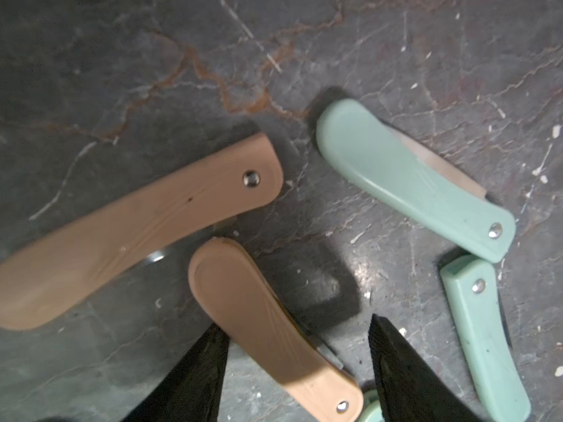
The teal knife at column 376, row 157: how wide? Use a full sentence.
The physical width of the teal knife at column 376, row 157 comes out to 0.026 meters.
